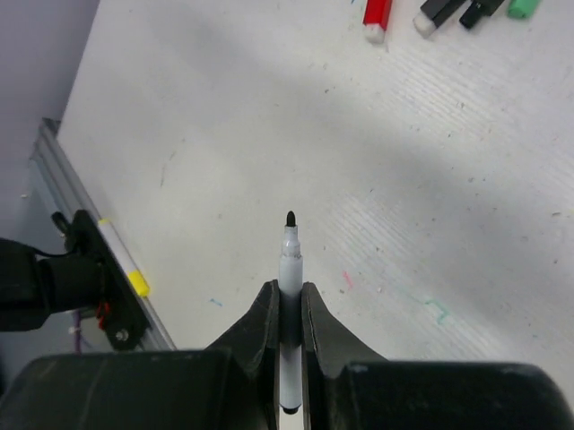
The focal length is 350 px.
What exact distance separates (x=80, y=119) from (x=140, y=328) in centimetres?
30.8

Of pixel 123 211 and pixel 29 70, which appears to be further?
pixel 29 70

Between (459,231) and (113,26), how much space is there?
46.3cm

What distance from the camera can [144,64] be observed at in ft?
1.28

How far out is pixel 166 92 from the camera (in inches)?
14.47

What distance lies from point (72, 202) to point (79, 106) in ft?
0.44

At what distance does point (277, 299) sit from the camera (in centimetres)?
11.6

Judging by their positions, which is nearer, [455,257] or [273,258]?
[455,257]

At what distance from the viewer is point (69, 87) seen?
1.747ft

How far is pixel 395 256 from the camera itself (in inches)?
8.94

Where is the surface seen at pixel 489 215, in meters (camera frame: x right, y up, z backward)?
(0.109, 0.003, -0.196)

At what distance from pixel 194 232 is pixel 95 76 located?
28.4 centimetres

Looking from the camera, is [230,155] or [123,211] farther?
[123,211]

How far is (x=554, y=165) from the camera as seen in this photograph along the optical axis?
17.8cm

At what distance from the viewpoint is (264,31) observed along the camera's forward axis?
289 mm

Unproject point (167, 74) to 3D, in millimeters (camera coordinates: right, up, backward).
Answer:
(-133, 153, -366)

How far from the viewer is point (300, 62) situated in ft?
0.88
